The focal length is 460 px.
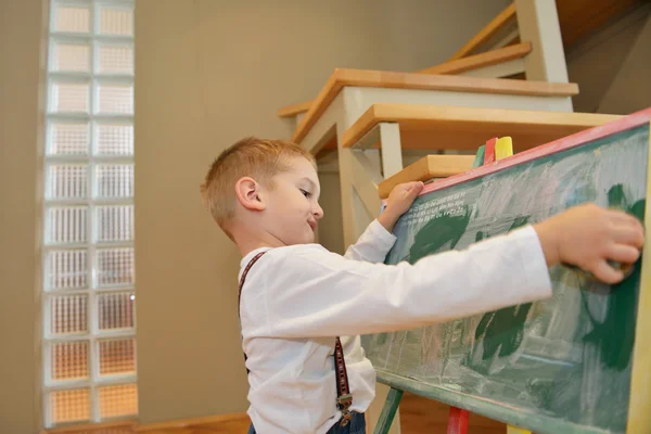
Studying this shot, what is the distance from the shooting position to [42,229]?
7.59ft

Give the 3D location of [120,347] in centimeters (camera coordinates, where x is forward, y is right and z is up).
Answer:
(232, -102, -65)

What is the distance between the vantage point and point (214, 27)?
8.55 ft

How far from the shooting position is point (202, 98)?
252 centimetres

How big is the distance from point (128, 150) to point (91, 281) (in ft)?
2.32

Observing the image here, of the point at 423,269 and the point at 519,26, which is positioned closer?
the point at 423,269

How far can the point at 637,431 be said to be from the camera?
404 millimetres

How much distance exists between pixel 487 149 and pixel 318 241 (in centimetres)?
190

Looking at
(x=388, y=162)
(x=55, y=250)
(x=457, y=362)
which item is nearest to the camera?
(x=457, y=362)

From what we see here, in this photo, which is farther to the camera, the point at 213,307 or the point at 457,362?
the point at 213,307

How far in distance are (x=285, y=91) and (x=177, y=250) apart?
106 cm

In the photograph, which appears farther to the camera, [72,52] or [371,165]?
[72,52]

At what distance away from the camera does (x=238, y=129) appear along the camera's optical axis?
2.52 meters

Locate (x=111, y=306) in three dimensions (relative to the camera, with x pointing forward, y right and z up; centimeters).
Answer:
(234, -108, -45)

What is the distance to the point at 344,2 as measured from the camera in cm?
281

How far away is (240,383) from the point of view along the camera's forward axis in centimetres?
231

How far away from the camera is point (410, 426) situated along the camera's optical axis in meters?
1.96

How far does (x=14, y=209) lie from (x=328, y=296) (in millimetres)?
2202

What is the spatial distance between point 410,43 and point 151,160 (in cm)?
166

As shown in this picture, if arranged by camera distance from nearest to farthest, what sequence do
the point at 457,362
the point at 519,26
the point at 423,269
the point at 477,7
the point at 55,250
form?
the point at 423,269 < the point at 457,362 < the point at 519,26 < the point at 55,250 < the point at 477,7

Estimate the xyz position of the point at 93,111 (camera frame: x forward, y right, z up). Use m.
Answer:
(2.47, -1.23, 0.56)

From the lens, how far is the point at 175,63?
252cm

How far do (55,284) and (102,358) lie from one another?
1.43 feet
